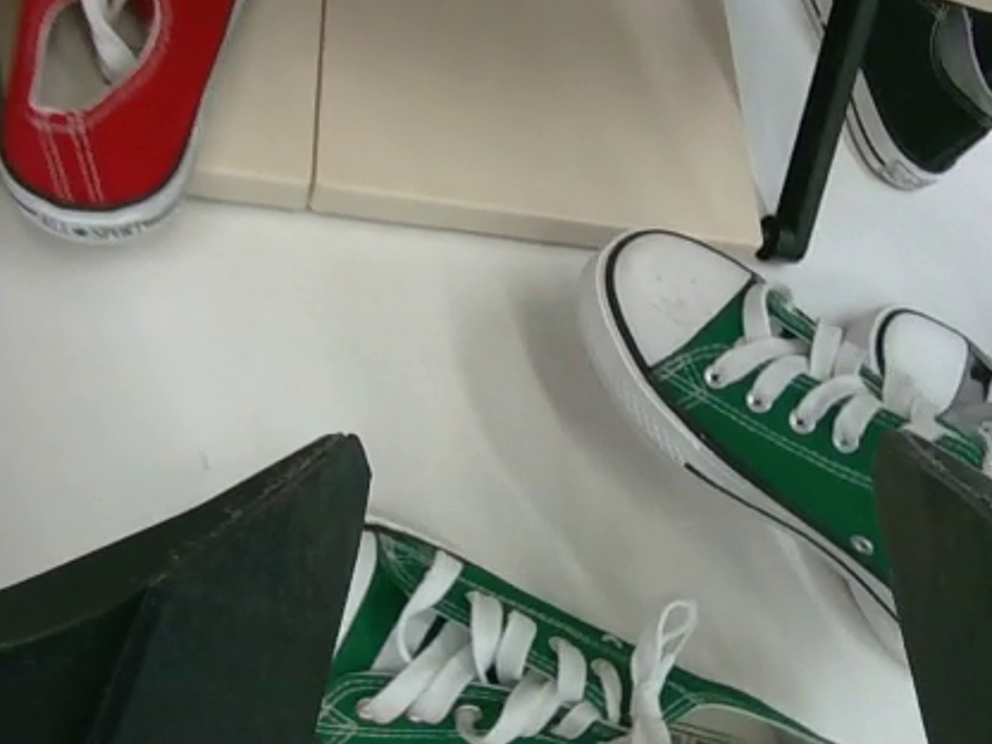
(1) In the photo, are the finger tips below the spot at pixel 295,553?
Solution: no
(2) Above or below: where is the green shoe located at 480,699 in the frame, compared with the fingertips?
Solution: below
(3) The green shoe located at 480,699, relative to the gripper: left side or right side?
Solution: left
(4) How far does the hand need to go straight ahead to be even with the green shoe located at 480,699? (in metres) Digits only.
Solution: 0.030
